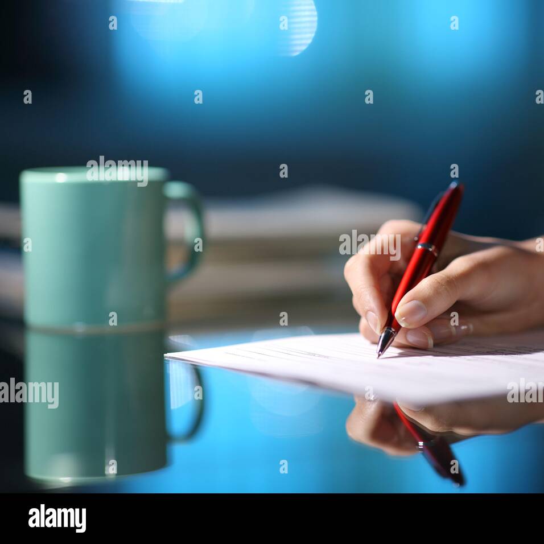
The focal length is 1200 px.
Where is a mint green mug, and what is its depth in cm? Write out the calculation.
Pixel: (100, 246)
Opposite edges: (30, 325), (167, 171)
Apparent span = √((167 − 30)² + (325 − 171)²) = 206 px
Actual span ≈ 12.0 cm
Depth = focal length × actual span / apparent span = 1200 × 12.0 / 206 = 69.9 cm
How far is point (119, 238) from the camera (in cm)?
69.7
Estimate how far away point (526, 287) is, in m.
0.697
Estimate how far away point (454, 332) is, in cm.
65.8
